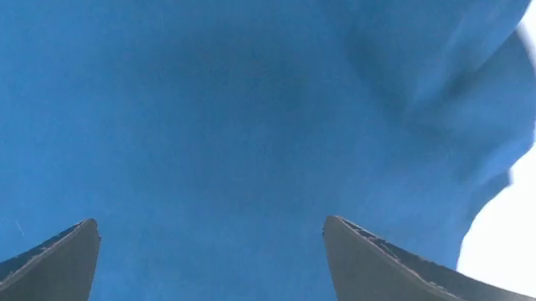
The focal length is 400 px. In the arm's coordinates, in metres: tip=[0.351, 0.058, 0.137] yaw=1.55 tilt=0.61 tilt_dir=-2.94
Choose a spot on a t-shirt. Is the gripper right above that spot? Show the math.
T-shirt: at (205, 93)
Going straight down, the gripper lands at: (242, 154)
Error right in the picture ≈ -0.026 m
Error up in the picture ≈ 0.040 m
Picture right, in the arm's axes = (cos(yaw), sin(yaw)) = (cos(1.55), sin(1.55)) = (0.021, 1.000)
Picture up, in the arm's axes = (-sin(yaw), cos(yaw)) = (-1.000, 0.021)
Move = error right · picture right + error up · picture up = -0.026 · (0.021, 1.000) + 0.040 · (-1.000, 0.021) = (-0.041, -0.025) m
Target = tip + move = (0.351, 0.058) + (-0.041, -0.025) = (0.310, 0.033) m
Distance to move = √((-0.041)² + (-0.025)²) = 0.048 m
Lined up (within 0.02 m)? 0.048 ≥ 0.02, so no
